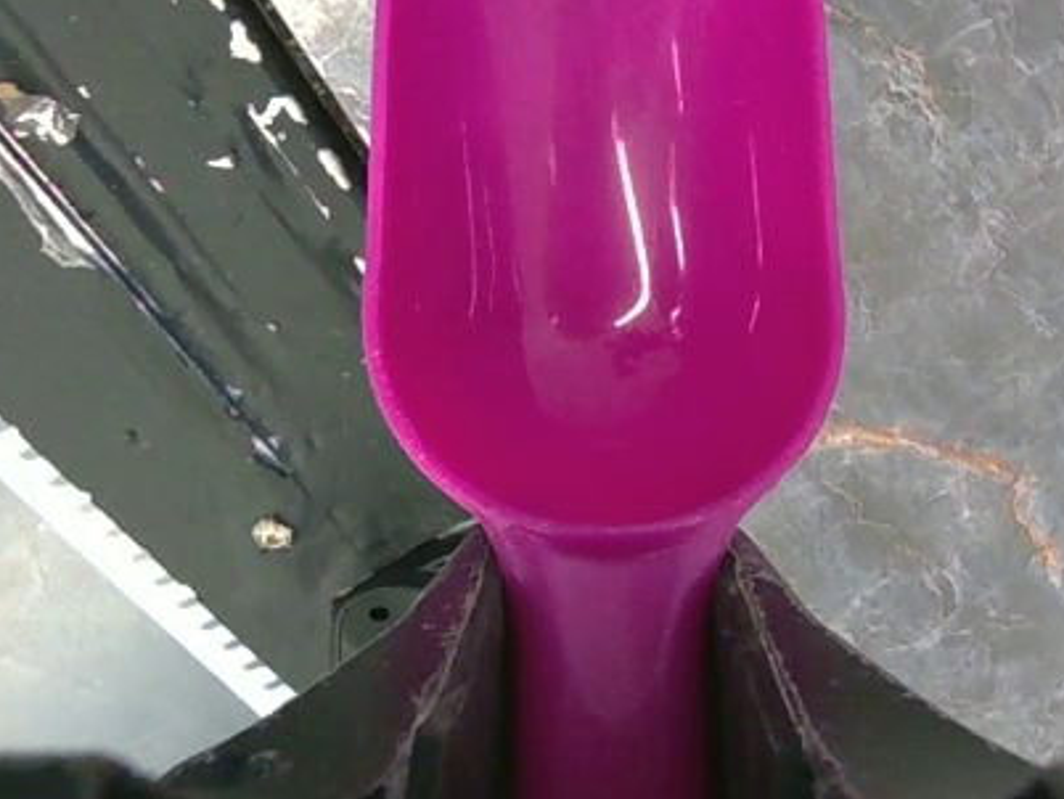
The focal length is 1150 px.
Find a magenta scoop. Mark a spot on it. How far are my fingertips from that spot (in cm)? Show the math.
Where the fingertips would meet: at (614, 551), depth ≈ 15.0 cm
Magenta scoop: at (604, 260), depth ≈ 15.6 cm
Ahead = object depth − fingertip depth = 15.6 − 15.0 = 0.6 cm
Right of the fingertips ≈ -0.1 cm
Down from the fingertips ≈ -3.9 cm
Distance = √(ahead² + right² + down²) = √(0.6² + (-0.1)² + (-3.9)²) = 3.9 cm
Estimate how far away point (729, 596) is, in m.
0.117
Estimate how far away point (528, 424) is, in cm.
13.9
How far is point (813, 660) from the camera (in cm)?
9.9
